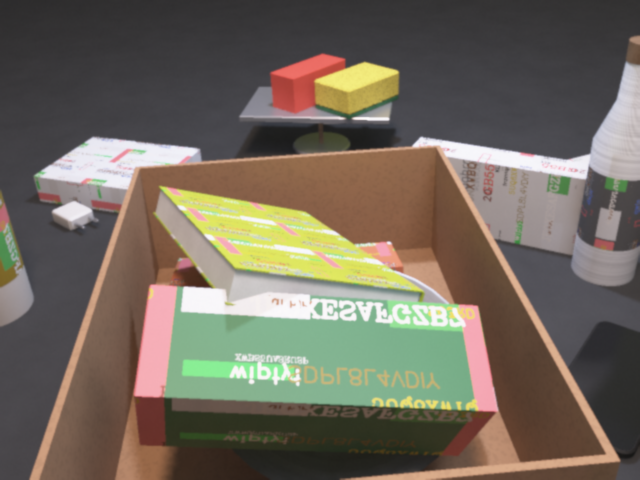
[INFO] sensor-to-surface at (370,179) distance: 0.70 m.
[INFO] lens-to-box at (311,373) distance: 0.40 m.
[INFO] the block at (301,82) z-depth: 0.91 m.
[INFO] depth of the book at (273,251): 0.47 m.
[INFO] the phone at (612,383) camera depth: 0.56 m.
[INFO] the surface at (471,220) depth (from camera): 0.58 m.
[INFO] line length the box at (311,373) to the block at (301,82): 0.59 m.
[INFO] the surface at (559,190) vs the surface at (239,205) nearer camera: The surface at (239,205).
